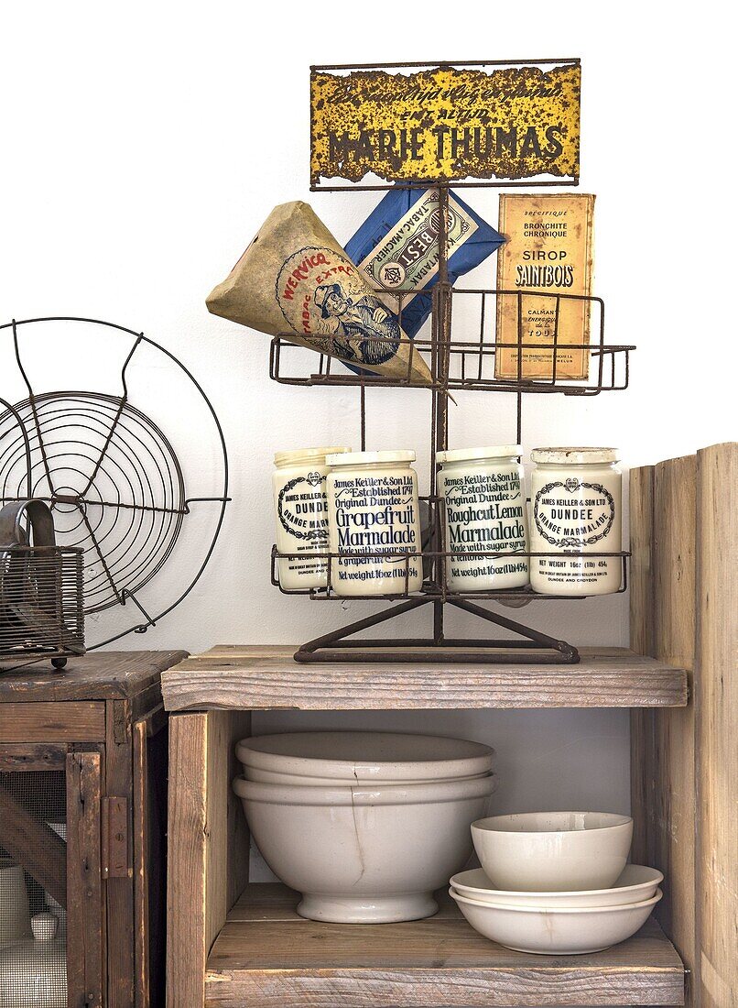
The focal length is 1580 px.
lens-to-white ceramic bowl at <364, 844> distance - 126 cm.
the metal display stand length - 51 cm.
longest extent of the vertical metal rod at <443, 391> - 38 cm.
